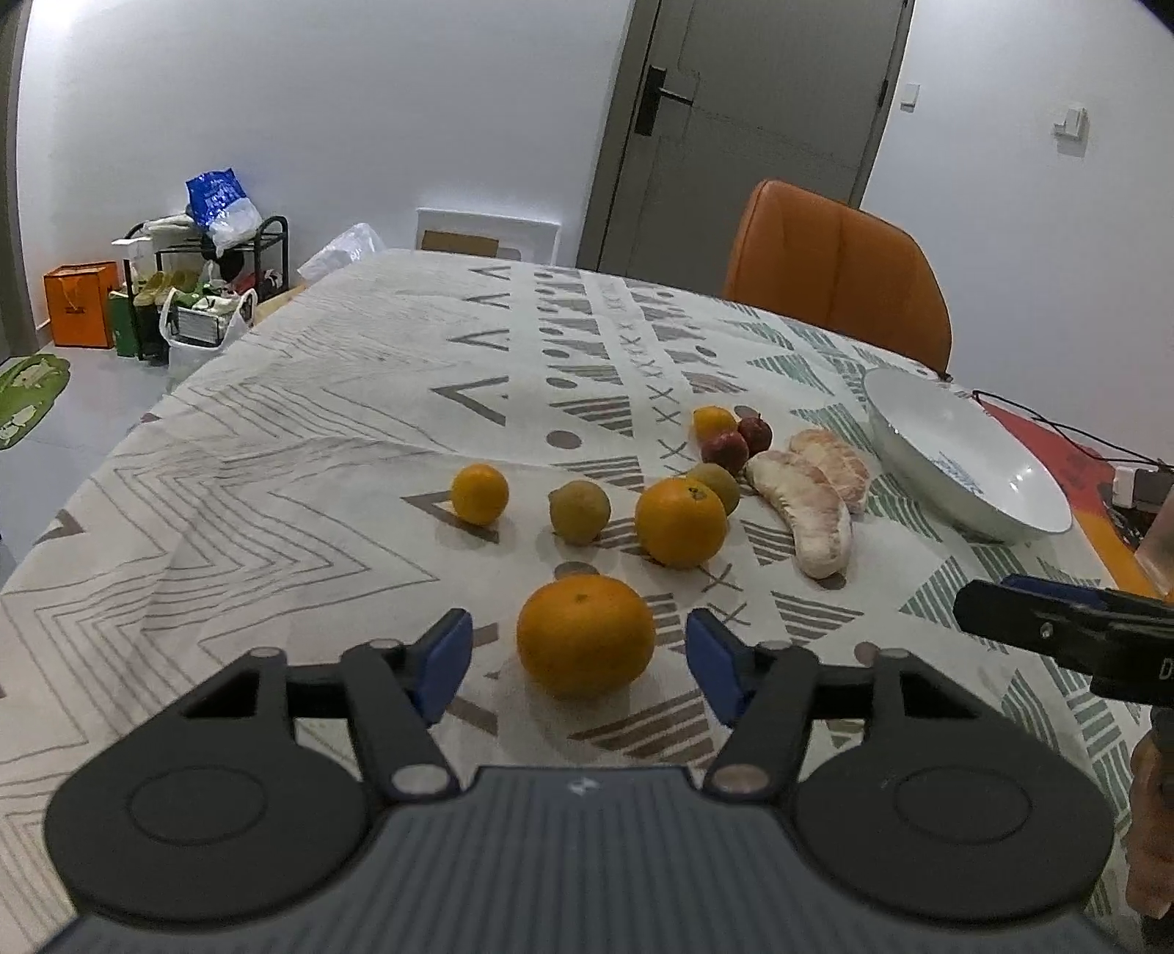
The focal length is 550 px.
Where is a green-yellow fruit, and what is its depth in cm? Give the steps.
Position in the image: (580, 508)
Opposite edges: (552, 527), (608, 497)
Size in pixels = √((608 - 552)² + (527 - 497)²) = 64 px
Real size ≈ 2.6 cm
Distance from the camera = focal length × real size / size in pixels = 550 × 2.6 / 64 = 22.3 cm
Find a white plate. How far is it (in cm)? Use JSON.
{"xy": [935, 435], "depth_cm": 40.4}
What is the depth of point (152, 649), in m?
0.139
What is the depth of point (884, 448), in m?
0.338
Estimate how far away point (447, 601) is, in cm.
19.2
